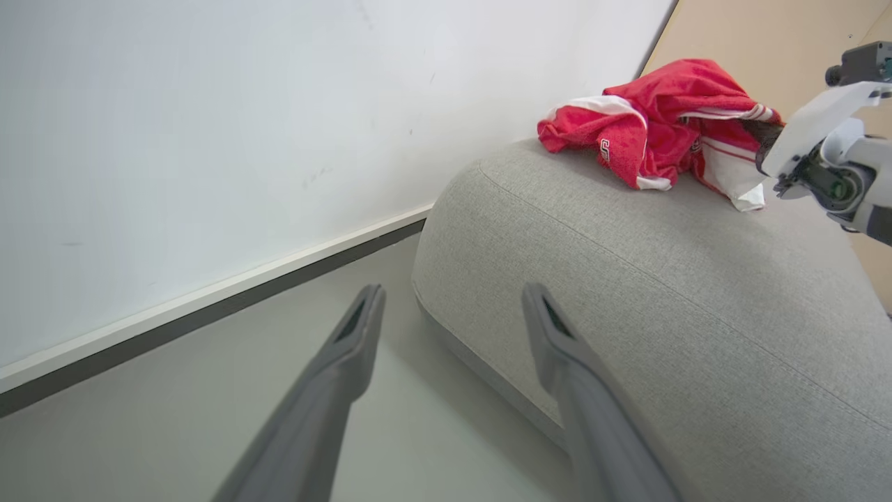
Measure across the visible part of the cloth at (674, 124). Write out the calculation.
Actual size: about 21.1 cm
Opposite edges: (568, 102), (757, 142)
Apparent size = sqrt((757 - 568)^2 + (142 - 102)^2) = 193 px
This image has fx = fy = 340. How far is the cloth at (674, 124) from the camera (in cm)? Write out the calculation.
Distance from the camera = focal length * actual size / apparent size = 340 * 21.1 / 193 = 37.2 cm
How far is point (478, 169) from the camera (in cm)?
42.8
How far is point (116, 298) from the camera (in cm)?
40.8
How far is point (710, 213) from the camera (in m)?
0.388
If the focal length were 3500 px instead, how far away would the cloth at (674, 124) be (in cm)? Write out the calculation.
Distance from the camera = focal length * actual size / apparent size = 3500 * 21.1 / 193 = 382.6 cm
